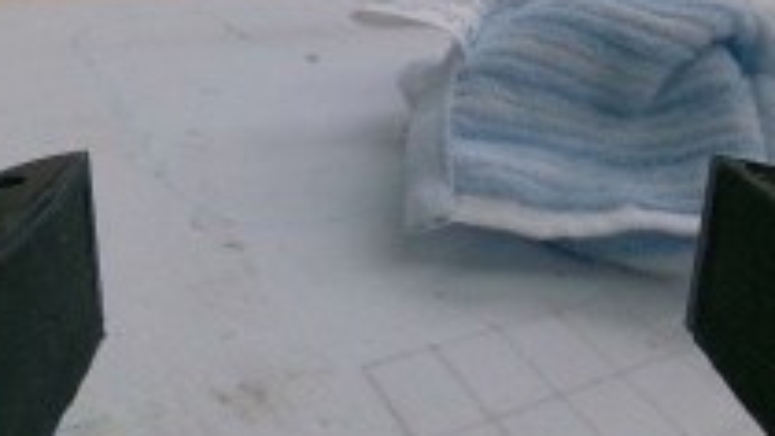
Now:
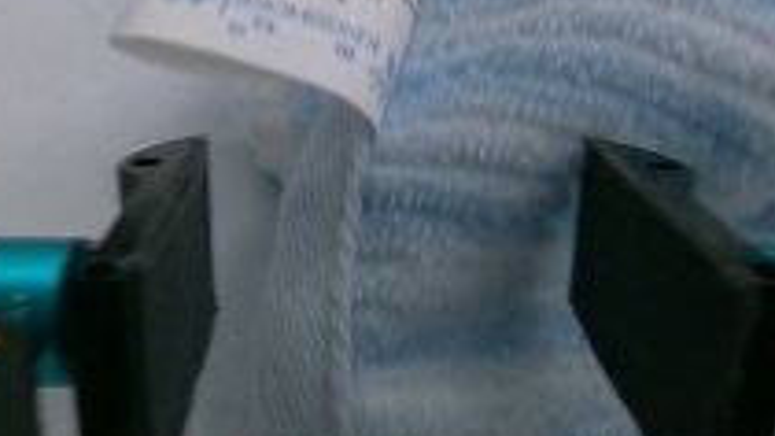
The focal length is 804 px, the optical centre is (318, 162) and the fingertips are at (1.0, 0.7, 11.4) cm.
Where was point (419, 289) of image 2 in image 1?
[482, 105]
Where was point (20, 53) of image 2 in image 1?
[279, 99]
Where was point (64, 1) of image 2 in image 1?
[301, 84]
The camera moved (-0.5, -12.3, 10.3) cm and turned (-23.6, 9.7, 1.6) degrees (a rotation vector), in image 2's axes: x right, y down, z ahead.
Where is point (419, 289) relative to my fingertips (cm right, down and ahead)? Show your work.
Same point in image 1: (482, 105)
Lens distortion: small
With the camera's turn undone = (482, 105) rotated by (23.6, -9.7, -1.6) degrees = (347, -258)
Shift in y = -258 − 289 = -547 px
Pixels from centre = -258 − 162 = -420 px
Depth = (focal length × move down − pixels from centre × move ahead) ÷ shift = (804 × (-12.3) − (-420) × 10.3) ÷ (-547) = (-9889.2 − (-4326)) ÷ (-547) = -5563.2 ÷ (-547) = 10.2 cm
Right of the camera = (x − centre x) × depth ÷ focal length = (419 − 318) × 10.2 ÷ 804 = 1.3 cm
Down from the camera = (y − centre y) × depth ÷ focal length = (289 − 162) × 10.2 ÷ 804 = 1.6 cm
Offset = (right, down, depth) − fingertips = (1.3, 1.6, 10.2) − (1.0, 0.7, 11.4) = (0.3, 0.9, -1.2) cm
Between the fingers? yes
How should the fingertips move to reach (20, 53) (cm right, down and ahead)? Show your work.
Same point in image 1: (279, 99)
Lens distortion: small
With the camera's turn undone = (279, 99) rotated by (23.6, -9.7, -1.6) degrees = (116, -271)
Shift in y = -271 − 53 = -324 px
Pixels from centre = -271 − 162 = -433 px
Depth = (focal length × move down − pixels from centre × move ahead) ÷ shift = (804 × (-12.3) − (-433) × 10.3) ÷ (-324) = (-9889.2 − (-4459.9)) ÷ (-324) = -5429.3 ÷ (-324) = 16.8 cm
Right of the camera = (x − centre x) × depth ÷ focal length = (20 − 318) × 16.8 ÷ 804 = -6.2 cm
Down from the camera = (y − centre y) × depth ÷ focal length = (53 − 162) × 16.8 ÷ 804 = -2.3 cm
Offset = (right, down, depth) − fingertips = (-6.2, -2.3, 16.8) − (1.0, 0.7, 11.4) = (-7.2, -3.0, 5.4) cm
Between the fingers? no
